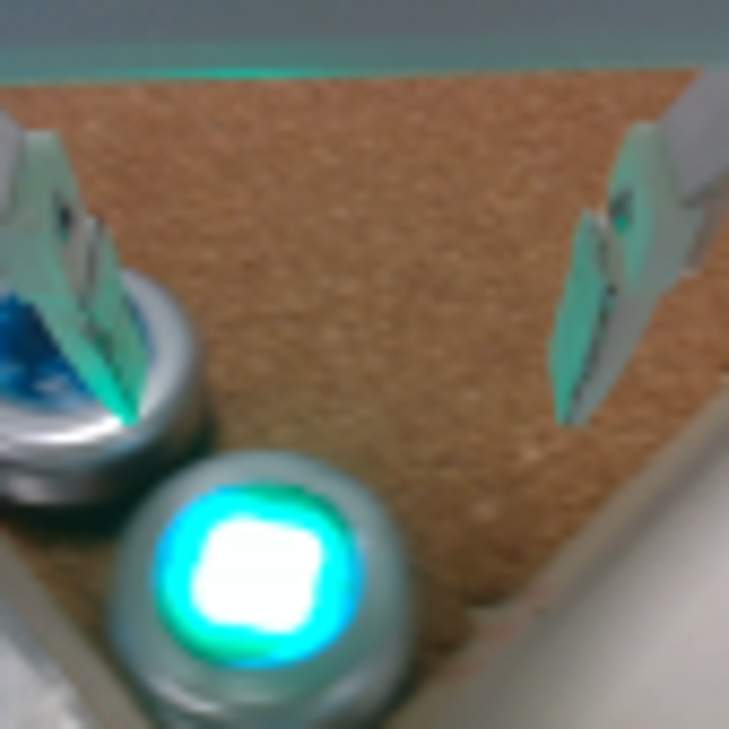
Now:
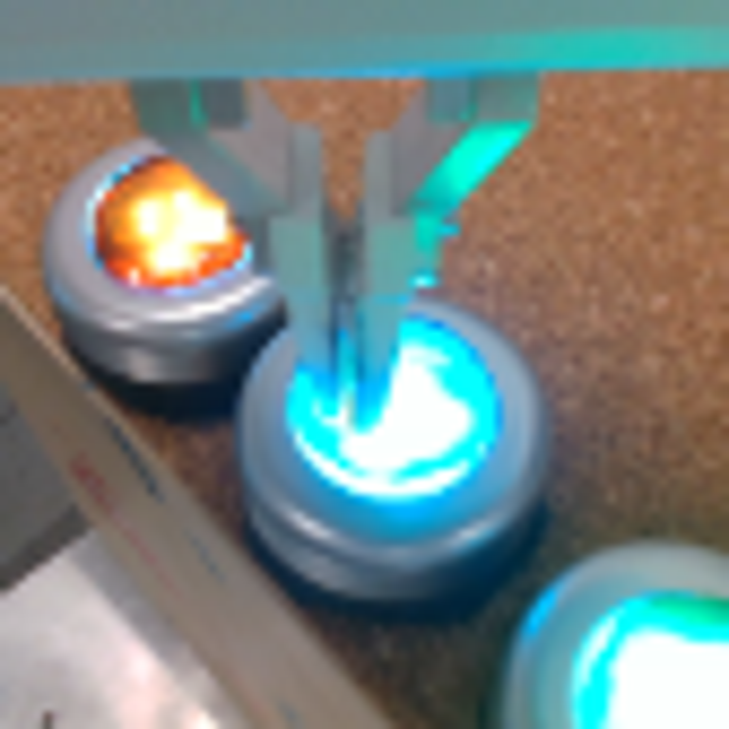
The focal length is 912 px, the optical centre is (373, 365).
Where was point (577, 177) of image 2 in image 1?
[302, 188]
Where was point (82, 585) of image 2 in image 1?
out of view
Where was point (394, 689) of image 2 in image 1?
[63, 584]
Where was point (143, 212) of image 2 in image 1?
out of view
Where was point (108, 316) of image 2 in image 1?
out of view
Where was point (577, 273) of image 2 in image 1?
[286, 263]
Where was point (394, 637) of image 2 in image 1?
[71, 544]
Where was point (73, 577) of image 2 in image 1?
out of view
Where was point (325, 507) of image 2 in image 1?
out of view
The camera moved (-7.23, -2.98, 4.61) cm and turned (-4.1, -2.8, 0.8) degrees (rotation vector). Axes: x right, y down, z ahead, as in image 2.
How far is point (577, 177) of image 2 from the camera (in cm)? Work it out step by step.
Match in image 1: (302, 188)
Lens distortion: small
Without the rotation = (302, 188) rotated by (4.1, 2.8, -0.8) degrees = (343, 120)
Parallax in x = 343 - 577 = -234 px
Pixels from centre = 343 - 373 = -30 px
Depth = (focal length * move right - pixels from centre * move ahead) / parallax = (912 * (-7.23) - (-30) * 4.61) / (-234) = (-6593.76 - (-138.3)) / (-234) = -6455.46 / (-234) = 27.6 cm
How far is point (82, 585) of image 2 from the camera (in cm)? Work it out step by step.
Match in image 1: out of view, so can't triangulate
Estimated depth ≈ 68.8 cm
